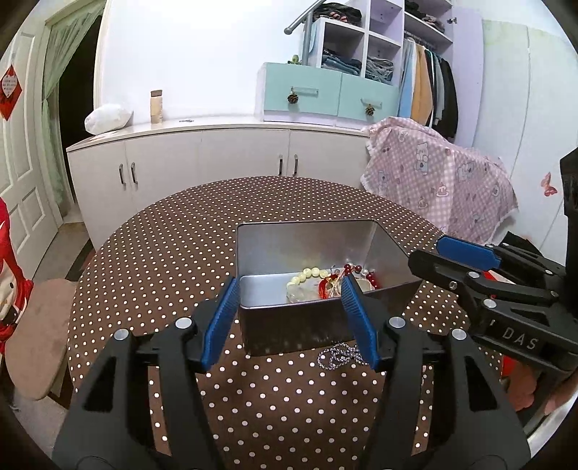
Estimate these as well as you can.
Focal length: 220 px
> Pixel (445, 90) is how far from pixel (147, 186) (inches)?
67.6 in.
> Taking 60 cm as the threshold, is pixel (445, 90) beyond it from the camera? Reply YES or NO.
YES.
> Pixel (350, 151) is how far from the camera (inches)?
39.9 in.
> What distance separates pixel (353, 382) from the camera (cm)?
13.6 cm.
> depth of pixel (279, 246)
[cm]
21.5 cm.
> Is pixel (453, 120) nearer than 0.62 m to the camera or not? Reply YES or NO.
NO.
